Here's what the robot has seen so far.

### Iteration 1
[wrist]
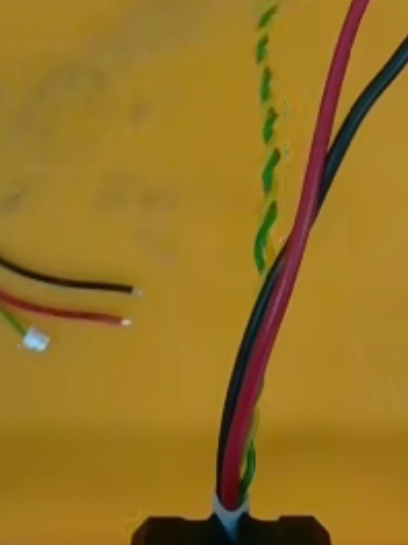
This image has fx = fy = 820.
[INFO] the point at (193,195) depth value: 19.4cm.
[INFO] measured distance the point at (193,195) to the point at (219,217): 0.9cm.
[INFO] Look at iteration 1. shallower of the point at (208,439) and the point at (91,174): The point at (91,174).

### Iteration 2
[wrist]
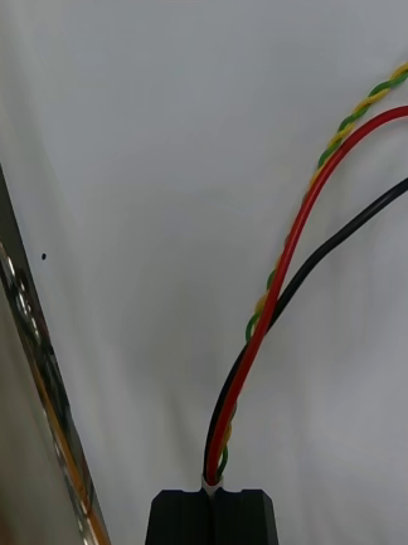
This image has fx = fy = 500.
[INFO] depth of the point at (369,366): 11.7cm.
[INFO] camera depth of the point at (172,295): 11.9cm.
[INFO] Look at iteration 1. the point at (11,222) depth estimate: 19.9cm.
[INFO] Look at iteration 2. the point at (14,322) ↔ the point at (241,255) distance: 5.6cm.
